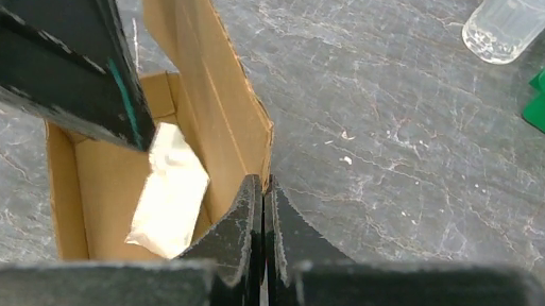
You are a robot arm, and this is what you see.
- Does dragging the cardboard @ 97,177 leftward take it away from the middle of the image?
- yes
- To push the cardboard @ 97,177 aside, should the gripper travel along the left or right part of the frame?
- left
